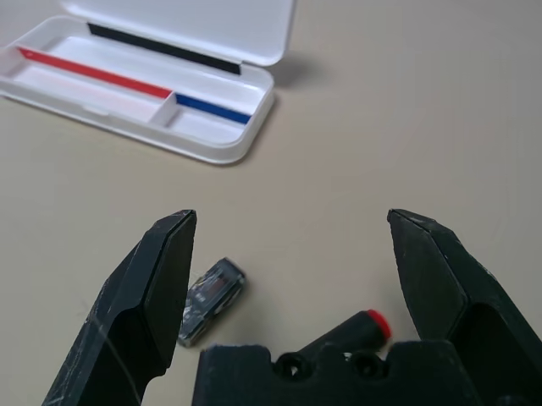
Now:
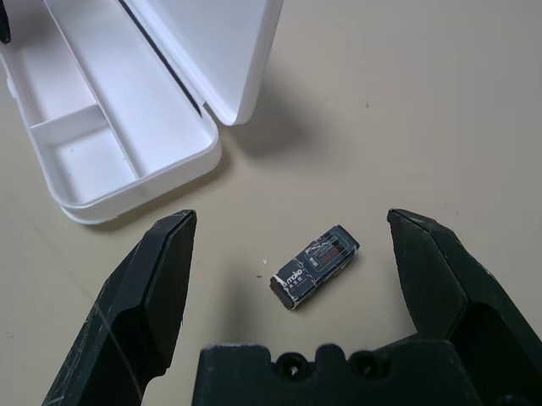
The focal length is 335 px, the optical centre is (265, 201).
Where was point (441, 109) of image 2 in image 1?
[318, 137]
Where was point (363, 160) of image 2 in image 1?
[250, 191]
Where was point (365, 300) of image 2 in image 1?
[256, 325]
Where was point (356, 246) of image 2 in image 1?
[242, 275]
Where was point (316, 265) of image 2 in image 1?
[203, 299]
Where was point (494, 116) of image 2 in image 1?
[363, 138]
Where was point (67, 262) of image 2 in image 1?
out of view
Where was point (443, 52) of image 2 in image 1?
[317, 85]
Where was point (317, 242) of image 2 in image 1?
[203, 277]
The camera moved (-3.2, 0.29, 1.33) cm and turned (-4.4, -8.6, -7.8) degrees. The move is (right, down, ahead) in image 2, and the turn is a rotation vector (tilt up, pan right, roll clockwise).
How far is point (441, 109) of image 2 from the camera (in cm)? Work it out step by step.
In image 1: (318, 137)
Lens distortion: small
Without the rotation = (318, 137) rotated by (4.4, 8.6, 7.8) degrees = (383, 119)
Disparity in x = 383 - 441 = -58 px
Pixels from centre = 383 - 265 = 118 px
Depth = (focal length * move right - pixels from centre * move ahead) / disparity = (335 * (-3.2) - 118 * 1.33) / (-58) = (-1072 - 156.94) / (-58) = -1228.94 / (-58) = 21.2 cm
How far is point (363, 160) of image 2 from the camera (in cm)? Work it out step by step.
In image 1: (250, 191)
Lens distortion: small
Without the rotation = (250, 191) rotated by (4.4, 8.6, 7.8) degrees = (304, 167)
Disparity in x = 304 - 363 = -59 px
Pixels from centre = 304 - 265 = 39 px
Depth = (focal length * move right - pixels from centre * move ahead) / disparity = (335 * (-3.2) - 39 * 1.33) / (-59) = (-1072 - 51.87) / (-59) = -1123.87 / (-59) = 19.0 cm
